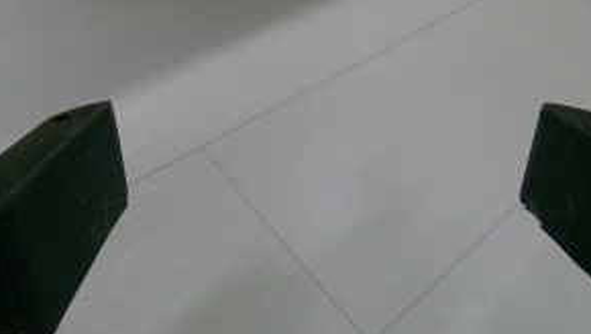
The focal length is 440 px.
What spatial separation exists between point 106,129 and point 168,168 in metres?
0.091

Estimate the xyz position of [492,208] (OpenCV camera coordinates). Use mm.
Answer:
(74, 16, 166)

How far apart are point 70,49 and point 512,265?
0.663 ft

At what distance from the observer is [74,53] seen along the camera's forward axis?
197 mm

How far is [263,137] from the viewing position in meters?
0.177

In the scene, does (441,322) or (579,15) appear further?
(579,15)

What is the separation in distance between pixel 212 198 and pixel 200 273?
29 mm

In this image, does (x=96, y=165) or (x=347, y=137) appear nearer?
(x=96, y=165)

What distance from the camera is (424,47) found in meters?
0.219

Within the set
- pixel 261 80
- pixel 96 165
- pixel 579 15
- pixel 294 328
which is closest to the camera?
pixel 96 165

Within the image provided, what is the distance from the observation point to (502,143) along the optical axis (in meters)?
0.186

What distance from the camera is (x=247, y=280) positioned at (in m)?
0.142

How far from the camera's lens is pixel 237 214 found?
0.510 ft

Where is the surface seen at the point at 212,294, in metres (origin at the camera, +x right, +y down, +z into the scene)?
(-0.026, 0.040, 0.138)

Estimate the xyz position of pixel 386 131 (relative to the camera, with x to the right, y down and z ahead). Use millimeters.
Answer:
(38, -15, 185)

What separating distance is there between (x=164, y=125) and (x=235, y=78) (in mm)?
39

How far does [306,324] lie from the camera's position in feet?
0.442

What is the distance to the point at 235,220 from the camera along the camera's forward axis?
0.505 feet

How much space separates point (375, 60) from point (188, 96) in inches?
3.54

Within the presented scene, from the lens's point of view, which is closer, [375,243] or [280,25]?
[375,243]

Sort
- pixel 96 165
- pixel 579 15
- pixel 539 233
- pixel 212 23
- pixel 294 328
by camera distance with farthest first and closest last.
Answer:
pixel 579 15, pixel 212 23, pixel 539 233, pixel 294 328, pixel 96 165

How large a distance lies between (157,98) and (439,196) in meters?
0.120

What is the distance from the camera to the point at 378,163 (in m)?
0.174
